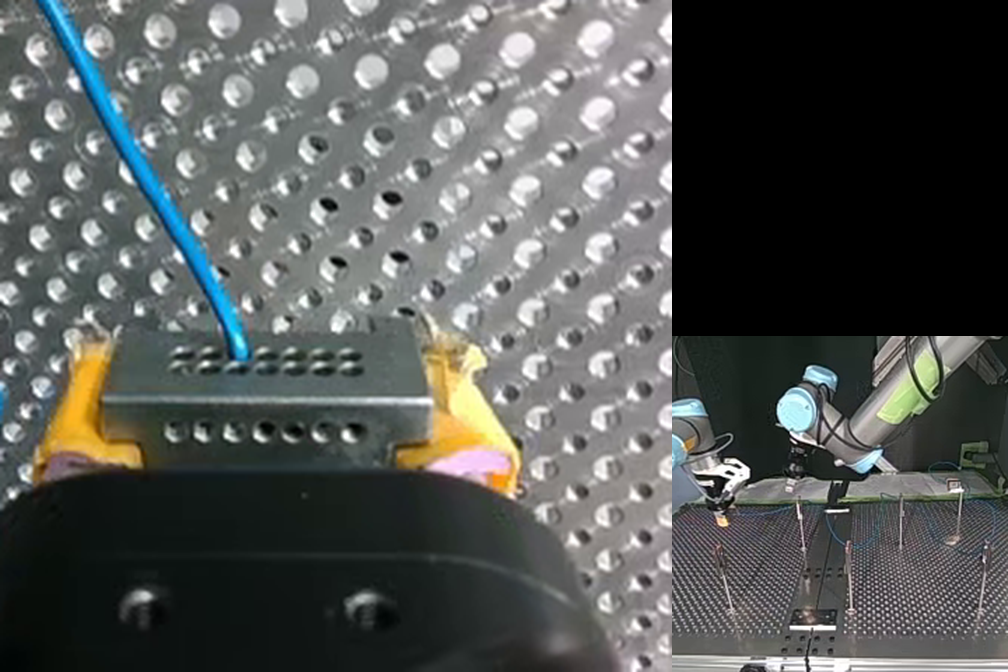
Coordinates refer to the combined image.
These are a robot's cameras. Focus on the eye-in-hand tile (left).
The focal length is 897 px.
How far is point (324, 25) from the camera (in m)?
0.254
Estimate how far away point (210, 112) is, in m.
0.273
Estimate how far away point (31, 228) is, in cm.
30.9
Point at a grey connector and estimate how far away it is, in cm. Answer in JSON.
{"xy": [261, 375], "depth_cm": 11.8}
